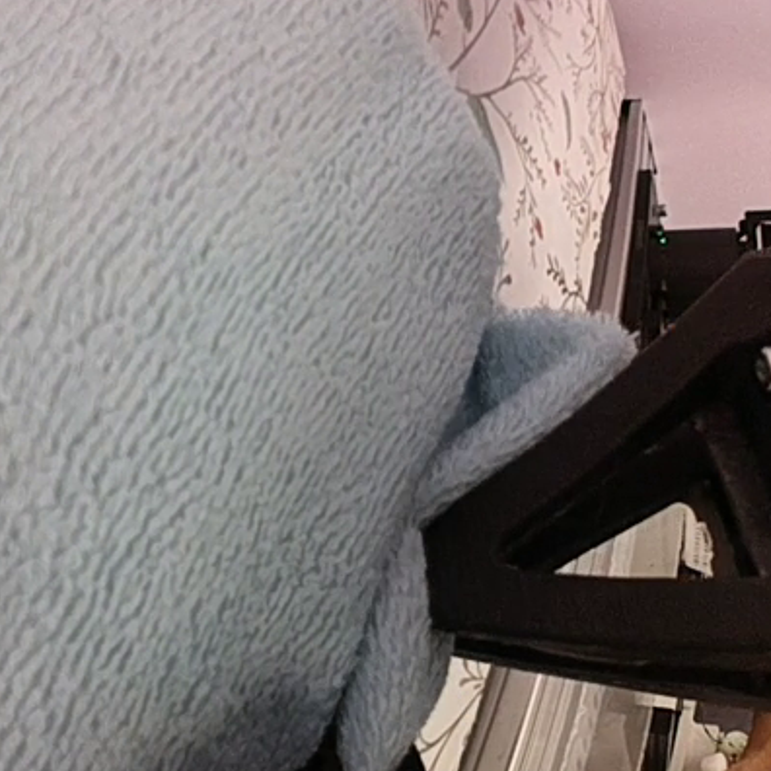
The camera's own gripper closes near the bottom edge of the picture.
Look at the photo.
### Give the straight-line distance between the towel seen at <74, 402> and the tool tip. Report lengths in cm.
approximately 7.3 centimetres

